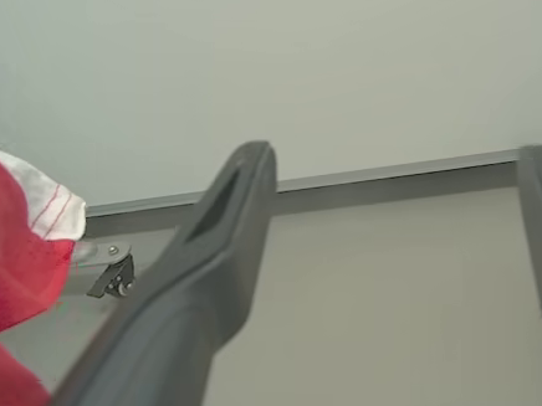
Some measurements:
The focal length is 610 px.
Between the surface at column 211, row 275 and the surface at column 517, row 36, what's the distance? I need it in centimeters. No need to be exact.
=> 77 cm
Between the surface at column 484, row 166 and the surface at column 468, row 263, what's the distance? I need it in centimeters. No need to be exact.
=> 22 cm
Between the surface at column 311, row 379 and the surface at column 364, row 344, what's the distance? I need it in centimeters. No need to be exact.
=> 7 cm
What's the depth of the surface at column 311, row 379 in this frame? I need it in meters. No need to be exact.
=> 0.76 m
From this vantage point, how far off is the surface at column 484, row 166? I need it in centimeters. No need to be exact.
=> 96 cm
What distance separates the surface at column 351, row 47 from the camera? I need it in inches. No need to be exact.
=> 32 in
